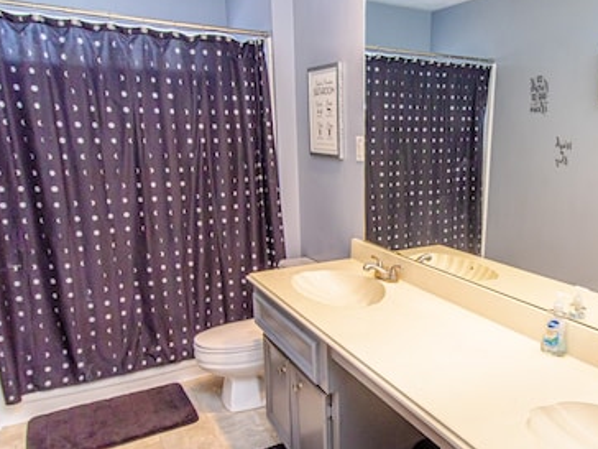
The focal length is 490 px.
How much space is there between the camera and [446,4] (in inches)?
64.2

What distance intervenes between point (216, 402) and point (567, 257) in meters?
2.05

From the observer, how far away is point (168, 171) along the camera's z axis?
273cm

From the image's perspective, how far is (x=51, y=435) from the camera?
2.52 meters

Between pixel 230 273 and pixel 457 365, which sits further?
pixel 230 273

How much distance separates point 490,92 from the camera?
1.49 metres

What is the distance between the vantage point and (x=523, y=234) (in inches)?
55.7

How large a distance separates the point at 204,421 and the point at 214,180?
127 cm

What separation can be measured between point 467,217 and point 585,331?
0.58 meters

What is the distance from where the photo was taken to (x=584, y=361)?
1.18 m

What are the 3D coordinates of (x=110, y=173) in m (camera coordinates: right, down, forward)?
(-0.90, -0.25, 2.63)

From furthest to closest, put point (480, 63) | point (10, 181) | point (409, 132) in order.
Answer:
point (10, 181)
point (409, 132)
point (480, 63)

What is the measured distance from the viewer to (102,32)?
2537mm

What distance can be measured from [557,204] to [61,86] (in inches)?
89.0

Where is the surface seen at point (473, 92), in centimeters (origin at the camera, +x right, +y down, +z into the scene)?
(58, -43, 156)

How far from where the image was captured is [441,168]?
1.75 meters

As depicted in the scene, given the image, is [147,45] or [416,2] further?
[147,45]

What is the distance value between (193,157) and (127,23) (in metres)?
0.74

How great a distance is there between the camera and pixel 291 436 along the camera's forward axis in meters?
1.98

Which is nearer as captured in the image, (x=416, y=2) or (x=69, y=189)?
(x=416, y=2)

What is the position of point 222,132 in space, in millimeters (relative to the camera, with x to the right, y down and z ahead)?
(-388, -492, 2773)

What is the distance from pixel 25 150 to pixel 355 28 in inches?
63.6

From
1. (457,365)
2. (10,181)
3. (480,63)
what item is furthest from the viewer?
(10,181)
